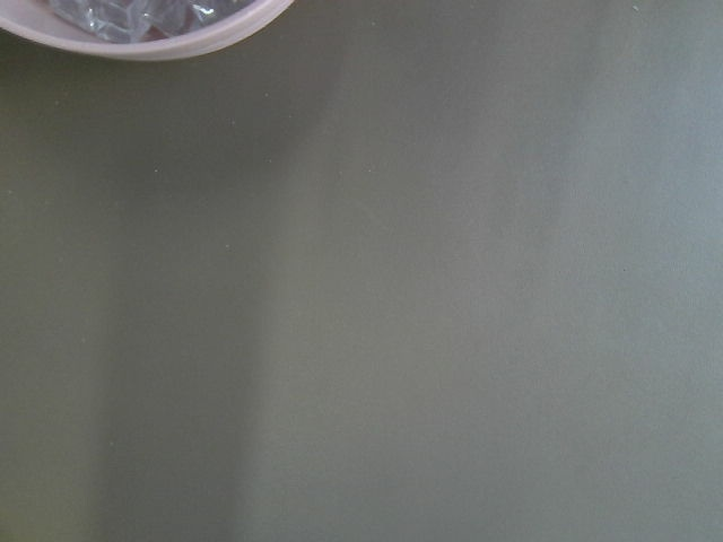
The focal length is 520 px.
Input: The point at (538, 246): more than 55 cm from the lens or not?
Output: No
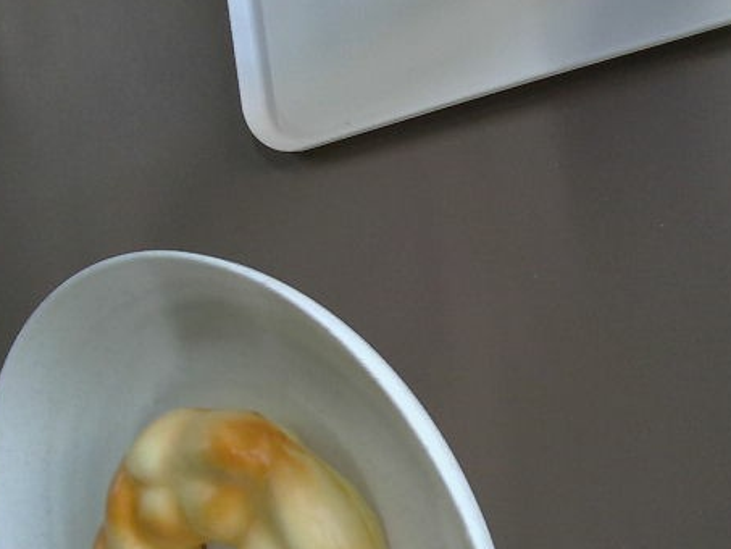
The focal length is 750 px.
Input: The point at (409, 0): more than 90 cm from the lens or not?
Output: No
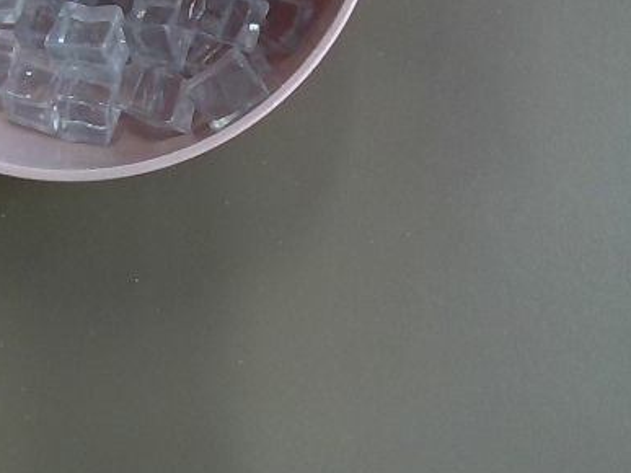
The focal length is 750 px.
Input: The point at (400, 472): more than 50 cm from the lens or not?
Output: No
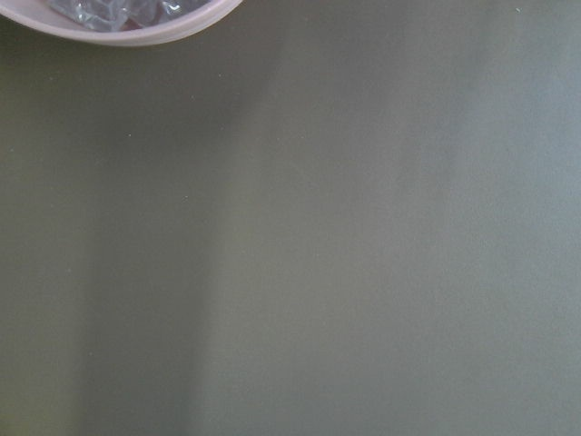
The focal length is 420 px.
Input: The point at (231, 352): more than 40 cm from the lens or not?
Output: No
